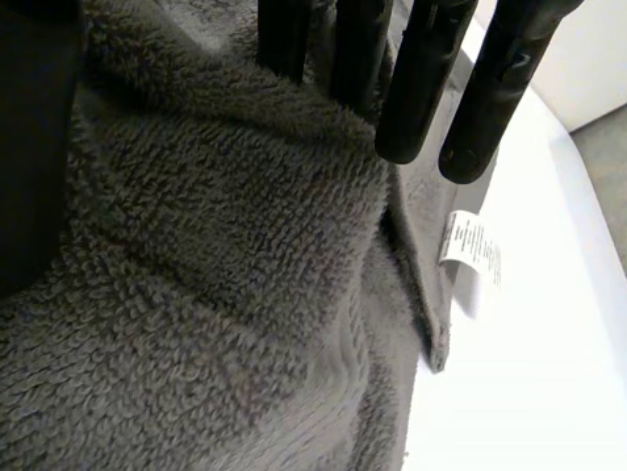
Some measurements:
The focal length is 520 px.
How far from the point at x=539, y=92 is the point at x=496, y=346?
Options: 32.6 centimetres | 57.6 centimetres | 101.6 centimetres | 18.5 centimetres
57.6 centimetres

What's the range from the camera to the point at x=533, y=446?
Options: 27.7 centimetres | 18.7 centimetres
27.7 centimetres

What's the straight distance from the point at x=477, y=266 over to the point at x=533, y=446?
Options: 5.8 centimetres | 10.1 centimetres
10.1 centimetres

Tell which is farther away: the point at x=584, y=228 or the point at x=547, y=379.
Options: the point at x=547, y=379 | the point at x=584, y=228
the point at x=584, y=228

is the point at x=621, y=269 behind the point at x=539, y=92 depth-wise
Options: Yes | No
No

